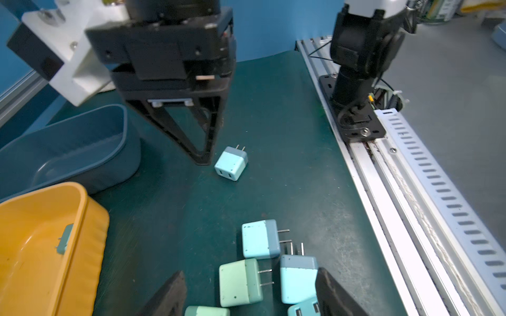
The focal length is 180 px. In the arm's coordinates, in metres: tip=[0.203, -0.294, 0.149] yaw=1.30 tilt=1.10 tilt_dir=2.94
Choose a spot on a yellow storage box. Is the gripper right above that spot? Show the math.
Yellow storage box: pixel (48, 281)
Spot straight below the gripper: (266, 287)
Offset right in the image ≈ -0.291 m
Offset up in the image ≈ 0.009 m
Image right, in the arm's axes = (cos(yaw), sin(yaw)) = (cos(1.30), sin(1.30)) = (0.267, 0.964)
Image up, in the arm's axes = (-sin(yaw), cos(yaw)) = (-0.964, 0.267)
Move = offset right × image right + offset up × image up = -0.291 × (0.267, 0.964) + 0.009 × (-0.964, 0.267) = (-0.086, -0.278) m
Goal = tip + move = (0.203, -0.294) + (-0.086, -0.278) = (0.117, -0.572) m
Distance to move = √((-0.086)² + (-0.278)²) = 0.291 m
Lined up (within 0.02 m)? 0.291 ≥ 0.02, so no
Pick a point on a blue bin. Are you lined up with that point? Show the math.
Blue bin: pixel (85, 149)
Spot straight below the gripper: (266, 287)
Offset right in the image ≈ -0.365 m
Offset up in the image ≈ 0.233 m
Image right, in the arm's axes = (cos(yaw), sin(yaw)) = (cos(1.30), sin(1.30)) = (0.267, 0.964)
Image up, in the arm's axes = (-sin(yaw), cos(yaw)) = (-0.964, 0.267)
Move = offset right × image right + offset up × image up = -0.365 × (0.267, 0.964) + 0.233 × (-0.964, 0.267) = (-0.322, -0.290) m
Goal = tip + move = (0.203, -0.294) + (-0.322, -0.290) = (-0.119, -0.584) m
Distance to move = √((-0.322)² + (-0.290)²) = 0.433 m
Lined up (within 0.02 m)? 0.433 ≥ 0.02, so no
